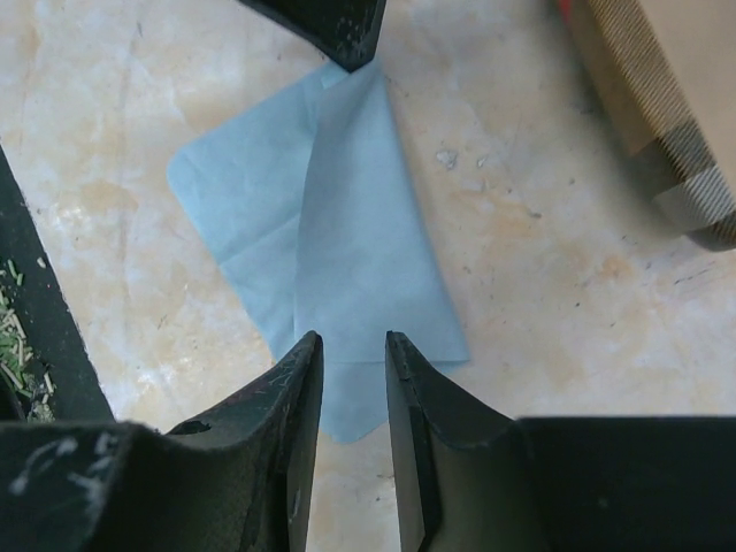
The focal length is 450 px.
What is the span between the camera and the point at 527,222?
189mm

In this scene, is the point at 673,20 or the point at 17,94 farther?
the point at 17,94

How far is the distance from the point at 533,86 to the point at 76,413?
237 millimetres

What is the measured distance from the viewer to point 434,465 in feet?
0.197

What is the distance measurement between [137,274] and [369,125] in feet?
0.367

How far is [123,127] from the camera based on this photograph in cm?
18.5

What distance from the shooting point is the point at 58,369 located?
0.614 feet

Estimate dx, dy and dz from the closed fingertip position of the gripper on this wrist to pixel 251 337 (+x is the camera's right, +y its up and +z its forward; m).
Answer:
(-0.042, -0.003, 0.029)

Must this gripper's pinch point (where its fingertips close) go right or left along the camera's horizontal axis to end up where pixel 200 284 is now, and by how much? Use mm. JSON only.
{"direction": "left", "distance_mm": 63}

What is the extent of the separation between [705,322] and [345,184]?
6.39 inches

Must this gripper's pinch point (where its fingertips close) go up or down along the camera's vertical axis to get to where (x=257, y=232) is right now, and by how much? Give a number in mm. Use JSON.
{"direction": "up", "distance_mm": 39}

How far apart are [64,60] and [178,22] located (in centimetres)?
5.0

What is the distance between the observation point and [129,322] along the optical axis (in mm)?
177

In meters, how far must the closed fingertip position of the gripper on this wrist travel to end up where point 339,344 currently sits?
0.031

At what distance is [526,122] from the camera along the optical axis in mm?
194

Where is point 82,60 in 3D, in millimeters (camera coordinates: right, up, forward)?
(-120, 92, 187)

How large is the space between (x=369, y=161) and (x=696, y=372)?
6.37 inches

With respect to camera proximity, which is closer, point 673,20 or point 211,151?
point 673,20

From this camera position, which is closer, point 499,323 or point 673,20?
point 673,20

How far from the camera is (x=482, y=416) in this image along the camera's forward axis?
79mm

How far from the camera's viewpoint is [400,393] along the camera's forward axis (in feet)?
0.320

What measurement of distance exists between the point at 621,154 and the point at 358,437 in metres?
0.164

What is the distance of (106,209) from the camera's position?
0.594 feet

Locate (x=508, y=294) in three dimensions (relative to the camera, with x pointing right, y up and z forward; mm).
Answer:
(58, -6, 185)

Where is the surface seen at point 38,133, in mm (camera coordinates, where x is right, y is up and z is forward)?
(-135, 60, 183)
